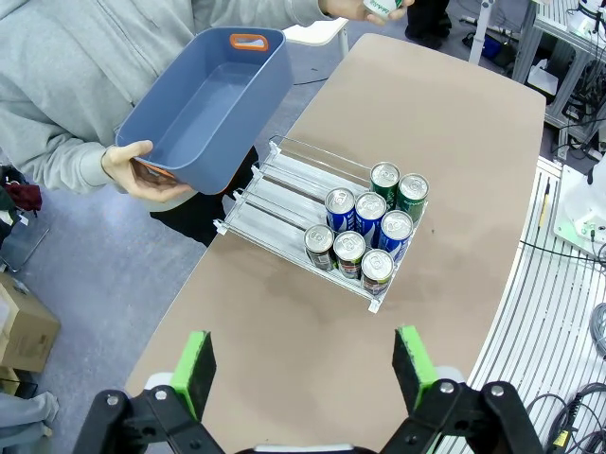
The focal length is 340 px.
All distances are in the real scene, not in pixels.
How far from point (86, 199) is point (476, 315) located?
2.330 metres

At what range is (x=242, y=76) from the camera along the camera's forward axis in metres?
0.578

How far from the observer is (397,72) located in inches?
33.47

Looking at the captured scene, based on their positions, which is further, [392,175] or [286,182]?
[286,182]

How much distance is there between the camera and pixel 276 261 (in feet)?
2.255

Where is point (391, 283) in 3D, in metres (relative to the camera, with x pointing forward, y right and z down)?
(0.636, 0.168, 0.103)

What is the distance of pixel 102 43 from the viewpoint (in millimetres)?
430

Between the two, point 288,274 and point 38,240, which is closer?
point 288,274

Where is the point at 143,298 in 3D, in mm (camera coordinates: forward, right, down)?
(1651, -855, 364)

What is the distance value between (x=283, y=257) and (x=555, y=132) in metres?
1.969

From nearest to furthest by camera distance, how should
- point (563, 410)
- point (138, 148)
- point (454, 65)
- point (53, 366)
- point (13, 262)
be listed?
point (138, 148)
point (563, 410)
point (454, 65)
point (53, 366)
point (13, 262)

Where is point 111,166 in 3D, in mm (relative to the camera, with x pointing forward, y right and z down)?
(447, -288, -94)

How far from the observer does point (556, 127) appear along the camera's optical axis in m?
1.635

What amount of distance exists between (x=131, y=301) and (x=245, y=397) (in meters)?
1.348

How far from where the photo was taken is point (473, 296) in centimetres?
59.9

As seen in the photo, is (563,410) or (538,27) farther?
(538,27)

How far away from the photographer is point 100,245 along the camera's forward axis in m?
1.824

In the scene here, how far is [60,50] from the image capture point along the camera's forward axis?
387mm

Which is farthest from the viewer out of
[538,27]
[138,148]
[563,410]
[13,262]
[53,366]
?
[13,262]

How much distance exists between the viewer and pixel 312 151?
0.779m

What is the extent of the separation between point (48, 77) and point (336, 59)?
2.102m

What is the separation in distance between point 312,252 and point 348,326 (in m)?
0.171

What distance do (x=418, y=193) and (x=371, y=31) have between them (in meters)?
2.274
